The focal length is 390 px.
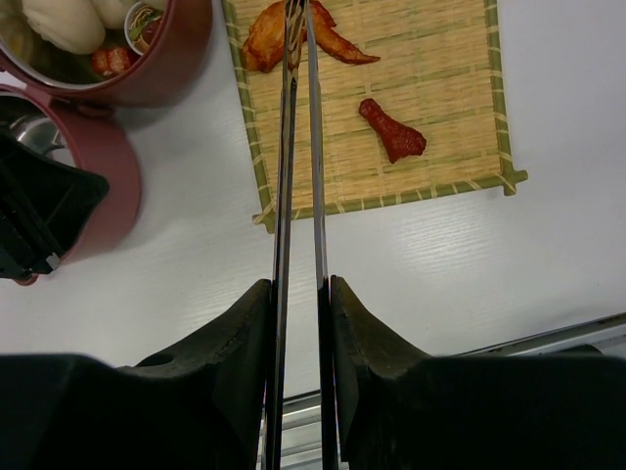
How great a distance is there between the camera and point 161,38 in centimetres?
23.8

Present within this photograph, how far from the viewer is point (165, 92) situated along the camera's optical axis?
303mm

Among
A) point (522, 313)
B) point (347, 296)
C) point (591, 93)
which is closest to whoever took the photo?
point (347, 296)

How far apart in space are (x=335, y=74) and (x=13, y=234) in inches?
9.78

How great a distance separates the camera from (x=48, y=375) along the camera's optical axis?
33 millimetres

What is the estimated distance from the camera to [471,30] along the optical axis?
30.1cm

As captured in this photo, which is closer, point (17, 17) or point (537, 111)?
point (17, 17)

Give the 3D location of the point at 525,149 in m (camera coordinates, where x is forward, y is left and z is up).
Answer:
(0.322, -0.177, 0.074)

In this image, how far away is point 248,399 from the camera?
0.091m

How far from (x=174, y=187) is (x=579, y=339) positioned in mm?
394

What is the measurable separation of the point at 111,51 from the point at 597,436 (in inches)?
14.55

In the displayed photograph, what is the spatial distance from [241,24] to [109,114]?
5.32 inches

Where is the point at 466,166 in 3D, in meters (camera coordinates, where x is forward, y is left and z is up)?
(0.319, -0.125, 0.059)

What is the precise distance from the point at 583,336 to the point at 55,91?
0.470 m

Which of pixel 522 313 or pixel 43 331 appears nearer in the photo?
pixel 522 313

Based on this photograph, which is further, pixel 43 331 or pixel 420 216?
pixel 43 331

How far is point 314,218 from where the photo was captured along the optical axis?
33.2 cm

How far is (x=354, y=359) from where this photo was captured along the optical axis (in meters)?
0.072

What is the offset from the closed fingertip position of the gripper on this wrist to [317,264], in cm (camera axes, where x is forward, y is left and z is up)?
(20.2, -0.7, -0.5)

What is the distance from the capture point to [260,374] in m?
0.109

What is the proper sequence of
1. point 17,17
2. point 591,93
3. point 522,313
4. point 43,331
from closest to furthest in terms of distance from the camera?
point 17,17, point 591,93, point 522,313, point 43,331

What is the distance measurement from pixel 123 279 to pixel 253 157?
17.7cm

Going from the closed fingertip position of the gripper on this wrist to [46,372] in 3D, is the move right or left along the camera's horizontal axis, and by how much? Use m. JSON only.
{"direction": "left", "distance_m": 0.018}

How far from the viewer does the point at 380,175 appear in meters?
0.330

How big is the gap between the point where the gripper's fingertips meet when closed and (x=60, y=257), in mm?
163

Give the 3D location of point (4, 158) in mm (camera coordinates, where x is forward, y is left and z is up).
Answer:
(201, 163, 42)

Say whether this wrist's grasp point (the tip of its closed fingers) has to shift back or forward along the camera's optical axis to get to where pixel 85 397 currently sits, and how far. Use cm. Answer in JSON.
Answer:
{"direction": "back", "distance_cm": 11.5}
